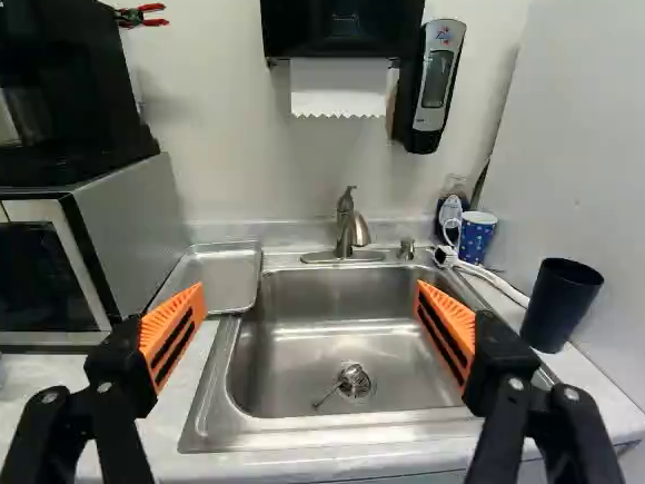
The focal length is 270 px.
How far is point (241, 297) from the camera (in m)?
0.64
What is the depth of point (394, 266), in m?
0.79
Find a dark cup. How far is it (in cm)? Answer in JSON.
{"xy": [561, 304], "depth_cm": 45.6}
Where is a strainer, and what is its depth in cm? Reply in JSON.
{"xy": [354, 379], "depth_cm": 69.1}
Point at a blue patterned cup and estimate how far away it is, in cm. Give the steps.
Location: (477, 237)
Opposite edges: (472, 262), (480, 212)
Size in pixels = √((480 − 472)² + (262 − 212)²) = 51 px
Real size ≈ 14.6 cm
Depth = focal length × real size / size in pixels = 270 × 14.6 / 51 = 77.3 cm
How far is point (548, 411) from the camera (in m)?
0.10
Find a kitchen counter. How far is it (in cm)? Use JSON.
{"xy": [396, 461], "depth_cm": 35.9}
